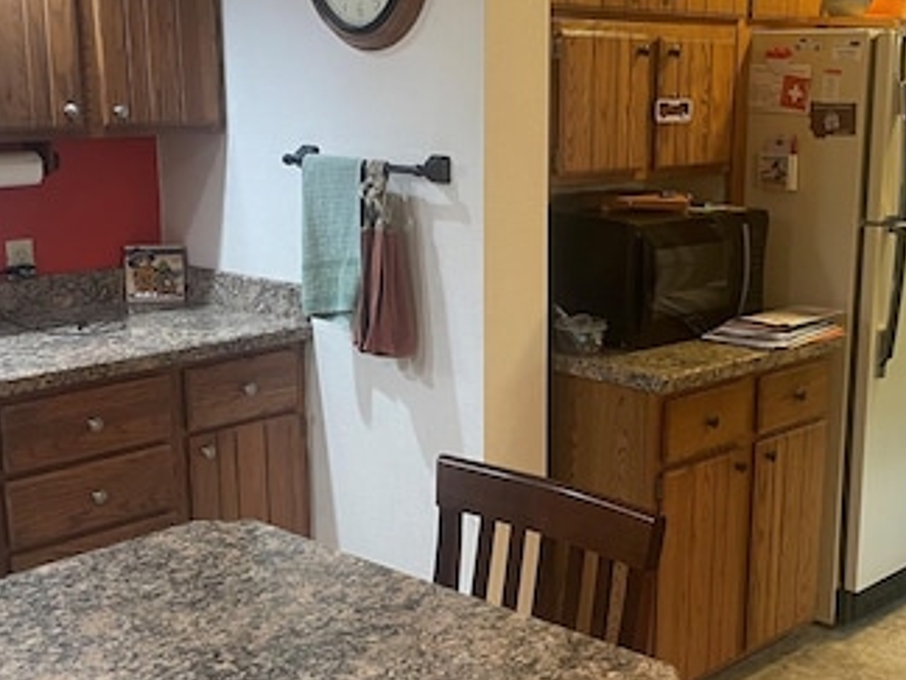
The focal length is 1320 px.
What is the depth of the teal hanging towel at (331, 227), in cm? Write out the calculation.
Edge pixels: (328, 154), (328, 319)
Actual span ≈ 39.6 cm
Apparent span = 319 - 154 = 165 px
Distance from the camera = focal length × actual span / apparent span = 1320 × 39.6 / 165 = 316.8 cm
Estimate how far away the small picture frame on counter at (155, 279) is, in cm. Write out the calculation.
Edge pixels: (123, 275), (187, 275)
Actual span ≈ 17.8 cm
Apparent span = 187 - 123 = 64 px
Distance from the camera = focal length × actual span / apparent span = 1320 × 17.8 / 64 = 367.1 cm
